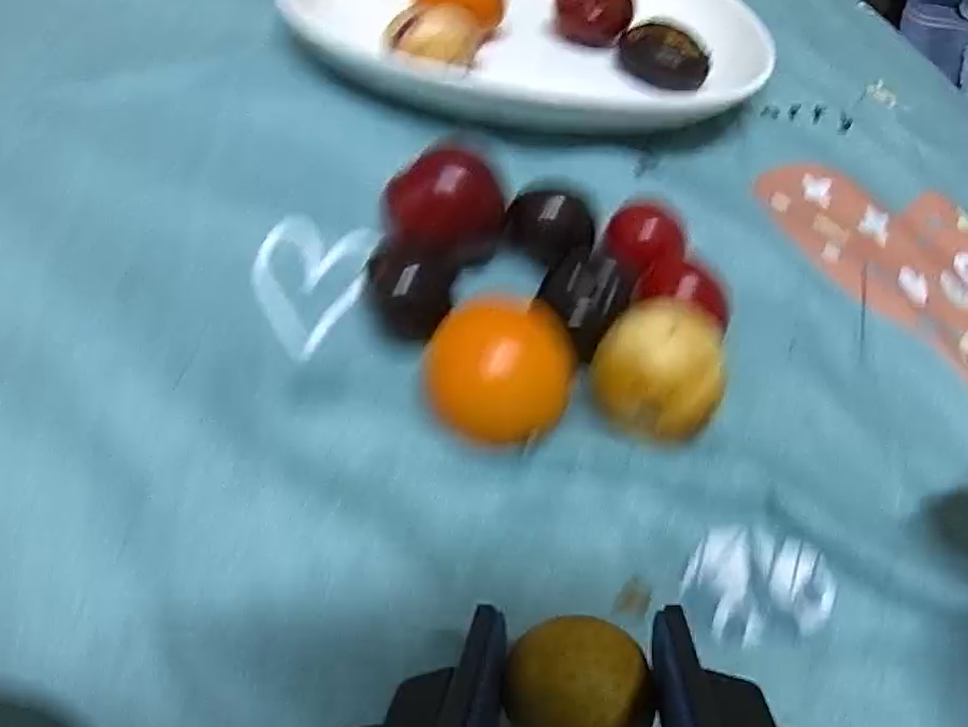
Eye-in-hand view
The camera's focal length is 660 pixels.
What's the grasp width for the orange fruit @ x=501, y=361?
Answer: 39 millimetres
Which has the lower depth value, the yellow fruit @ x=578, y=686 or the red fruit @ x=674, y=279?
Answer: The yellow fruit
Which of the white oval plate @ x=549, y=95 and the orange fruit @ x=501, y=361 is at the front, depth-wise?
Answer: The orange fruit
